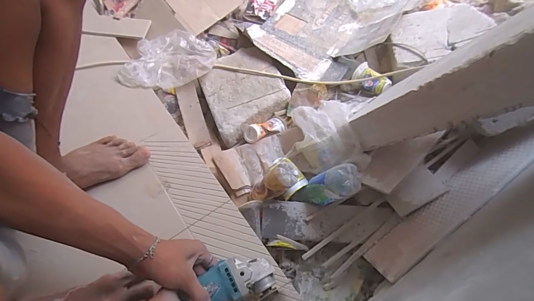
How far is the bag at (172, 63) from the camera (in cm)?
79.6
